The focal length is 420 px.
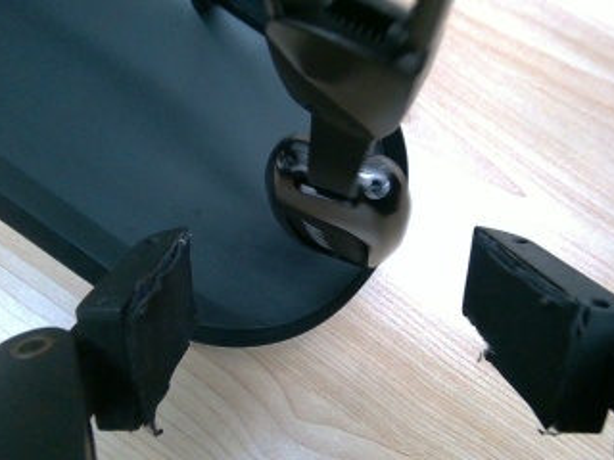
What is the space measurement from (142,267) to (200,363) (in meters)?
0.146

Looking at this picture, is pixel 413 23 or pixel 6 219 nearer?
pixel 413 23

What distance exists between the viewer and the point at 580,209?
221 millimetres

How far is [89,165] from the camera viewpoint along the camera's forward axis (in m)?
0.210

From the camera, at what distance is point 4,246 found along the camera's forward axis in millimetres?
207

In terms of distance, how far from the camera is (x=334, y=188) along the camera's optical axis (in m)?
0.143

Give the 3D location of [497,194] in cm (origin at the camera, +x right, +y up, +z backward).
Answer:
(9.9, 1.8, -22.0)

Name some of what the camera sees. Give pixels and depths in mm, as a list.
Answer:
- dark oval tray (81,115): 212 mm
- shiny metal clip (344,204): 147 mm

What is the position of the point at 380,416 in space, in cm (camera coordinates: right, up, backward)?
(3.7, -9.4, -21.0)

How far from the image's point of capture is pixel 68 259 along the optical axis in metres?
0.207

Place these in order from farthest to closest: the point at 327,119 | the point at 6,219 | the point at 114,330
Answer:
the point at 6,219 > the point at 327,119 > the point at 114,330

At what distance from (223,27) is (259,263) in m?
0.125

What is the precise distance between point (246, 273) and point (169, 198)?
55 millimetres

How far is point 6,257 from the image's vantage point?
206 millimetres

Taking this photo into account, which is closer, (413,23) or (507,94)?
(413,23)

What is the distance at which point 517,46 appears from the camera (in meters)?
0.225

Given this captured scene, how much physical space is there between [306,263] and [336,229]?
0.061m

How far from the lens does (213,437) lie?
0.206 m
